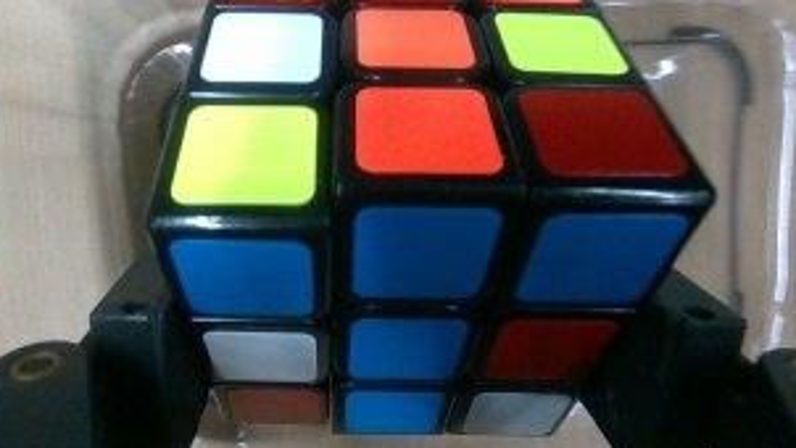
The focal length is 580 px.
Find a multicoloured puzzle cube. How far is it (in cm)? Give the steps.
Pixel: (433, 198)
Endpoints: (155, 181), (705, 209)
Span in pixels = √((705 - 155)² + (209 - 181)²) = 551 px
True span ≈ 6.0 cm
Distance = focal length · true span / span in pixels = 580 · 6.0 / 551 = 6.3 cm
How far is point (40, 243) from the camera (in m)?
0.161
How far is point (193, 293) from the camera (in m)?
0.070
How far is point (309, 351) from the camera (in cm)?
7.9
